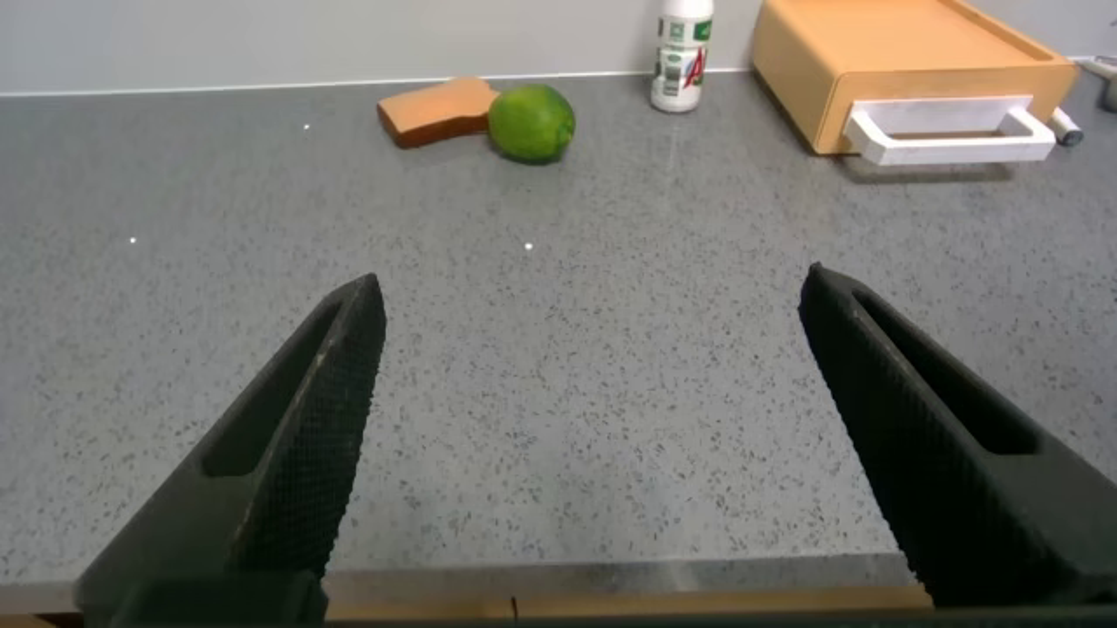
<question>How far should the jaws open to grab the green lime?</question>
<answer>Roughly 77 mm.</answer>
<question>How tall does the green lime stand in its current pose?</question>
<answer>Roughly 56 mm.</answer>
